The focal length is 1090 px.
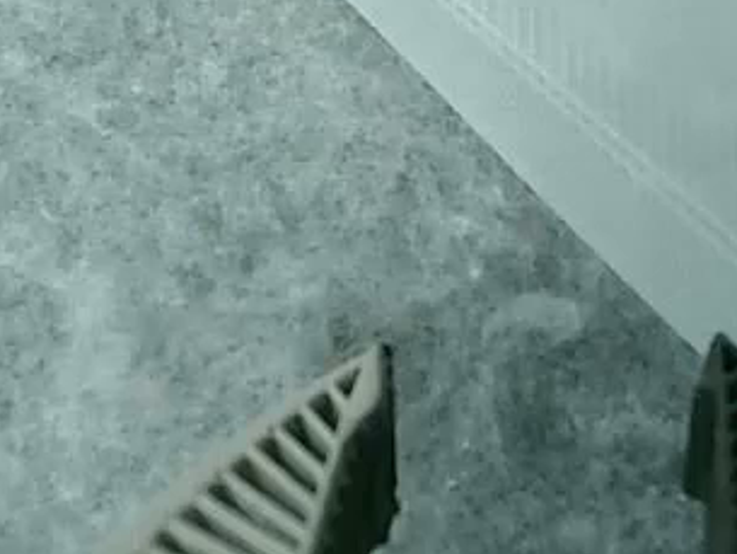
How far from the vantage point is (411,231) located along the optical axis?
0.161 m

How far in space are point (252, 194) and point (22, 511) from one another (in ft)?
0.178

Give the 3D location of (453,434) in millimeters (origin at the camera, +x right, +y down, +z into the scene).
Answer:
(12, 22, 153)

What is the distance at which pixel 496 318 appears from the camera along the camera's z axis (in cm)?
15.6

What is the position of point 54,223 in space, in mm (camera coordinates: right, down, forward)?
(-46, -8, 171)

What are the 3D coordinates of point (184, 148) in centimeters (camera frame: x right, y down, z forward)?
(-2.8, -2.0, 17.1)

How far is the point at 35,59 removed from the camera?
0.178 meters

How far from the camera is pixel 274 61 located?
0.172 metres

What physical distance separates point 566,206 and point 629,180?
0.010 m

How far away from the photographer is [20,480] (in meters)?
0.163

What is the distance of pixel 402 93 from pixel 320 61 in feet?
0.046

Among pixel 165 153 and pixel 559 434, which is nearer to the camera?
pixel 559 434

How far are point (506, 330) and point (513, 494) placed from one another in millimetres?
23

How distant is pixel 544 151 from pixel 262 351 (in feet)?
0.167

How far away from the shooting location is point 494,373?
0.154 m

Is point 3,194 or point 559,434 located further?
point 3,194

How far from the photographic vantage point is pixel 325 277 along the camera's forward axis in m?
0.162

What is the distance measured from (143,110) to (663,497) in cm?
9.7

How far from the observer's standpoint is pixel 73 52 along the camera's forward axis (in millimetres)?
177

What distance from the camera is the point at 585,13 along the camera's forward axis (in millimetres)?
165
